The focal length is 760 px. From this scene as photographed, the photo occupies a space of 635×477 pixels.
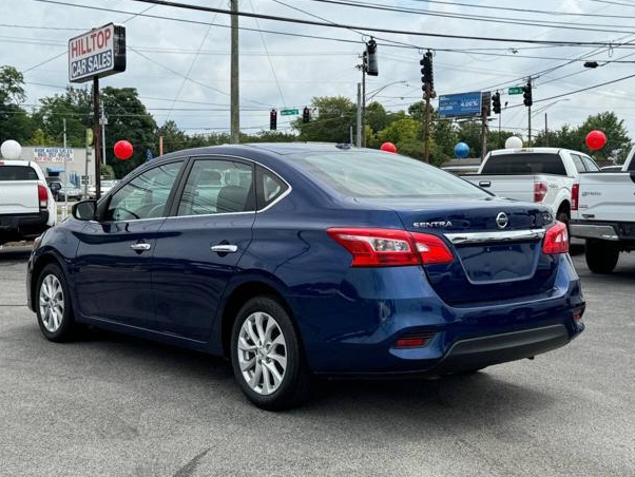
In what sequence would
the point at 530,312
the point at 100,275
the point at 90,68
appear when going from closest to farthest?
the point at 530,312
the point at 100,275
the point at 90,68

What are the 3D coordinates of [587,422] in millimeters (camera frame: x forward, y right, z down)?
(4440, 1570, 1072)

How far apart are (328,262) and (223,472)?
1.22m

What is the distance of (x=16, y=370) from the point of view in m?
5.62

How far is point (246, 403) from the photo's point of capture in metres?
4.76

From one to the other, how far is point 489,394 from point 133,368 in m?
2.60

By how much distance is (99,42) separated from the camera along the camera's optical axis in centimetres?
1816

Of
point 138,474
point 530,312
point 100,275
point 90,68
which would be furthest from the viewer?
point 90,68

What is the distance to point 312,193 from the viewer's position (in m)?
4.48

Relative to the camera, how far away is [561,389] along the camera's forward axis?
5128mm

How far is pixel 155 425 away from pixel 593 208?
327 inches

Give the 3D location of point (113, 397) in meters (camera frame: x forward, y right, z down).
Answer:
(4.91, -1.32, 1.03)

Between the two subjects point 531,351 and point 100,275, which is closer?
point 531,351

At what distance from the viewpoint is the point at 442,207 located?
419 centimetres

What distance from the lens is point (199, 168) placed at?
5.32 metres

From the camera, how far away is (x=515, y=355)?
4.22 metres

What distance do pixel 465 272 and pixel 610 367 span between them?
2390 mm

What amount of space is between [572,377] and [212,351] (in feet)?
8.51

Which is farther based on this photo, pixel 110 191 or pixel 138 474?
pixel 110 191

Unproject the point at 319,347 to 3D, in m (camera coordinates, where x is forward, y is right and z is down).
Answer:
(4.16, 0.01, 0.60)

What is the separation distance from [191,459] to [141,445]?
1.17 ft

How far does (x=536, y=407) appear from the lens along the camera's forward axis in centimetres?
470

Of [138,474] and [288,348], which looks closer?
[138,474]
